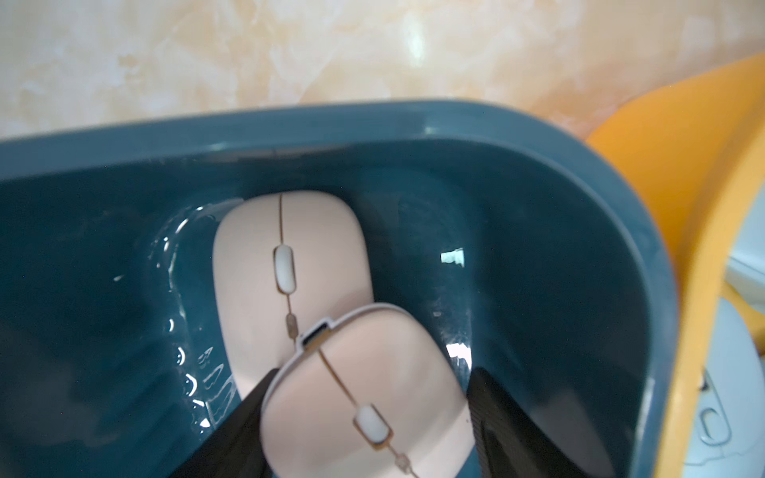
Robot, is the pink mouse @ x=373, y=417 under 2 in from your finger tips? Yes
